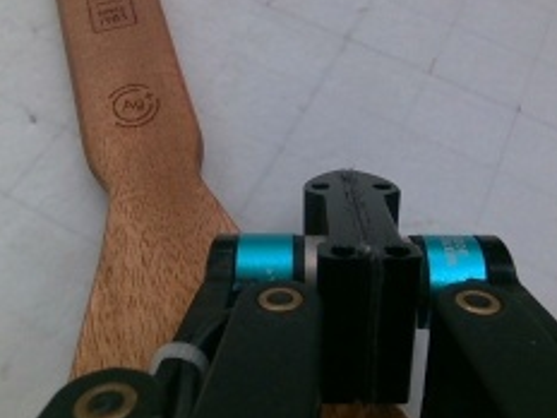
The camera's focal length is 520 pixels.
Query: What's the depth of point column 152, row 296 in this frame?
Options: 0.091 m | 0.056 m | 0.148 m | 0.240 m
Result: 0.091 m
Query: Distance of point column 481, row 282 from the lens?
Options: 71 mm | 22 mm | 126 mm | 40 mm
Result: 71 mm
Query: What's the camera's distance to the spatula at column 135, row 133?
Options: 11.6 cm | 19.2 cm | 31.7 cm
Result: 11.6 cm
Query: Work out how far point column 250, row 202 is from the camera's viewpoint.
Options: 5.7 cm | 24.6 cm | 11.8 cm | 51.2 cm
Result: 11.8 cm
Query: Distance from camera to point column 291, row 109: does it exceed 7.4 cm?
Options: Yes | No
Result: Yes
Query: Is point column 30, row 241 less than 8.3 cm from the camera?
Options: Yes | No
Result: No
